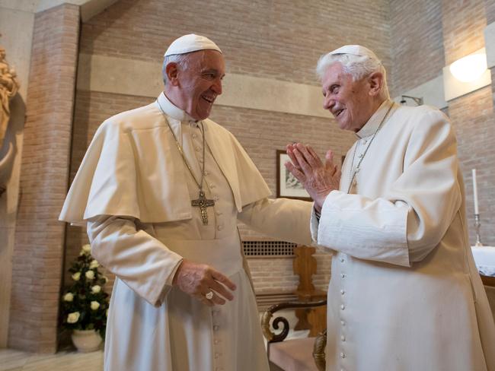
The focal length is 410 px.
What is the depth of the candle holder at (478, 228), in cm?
404.3
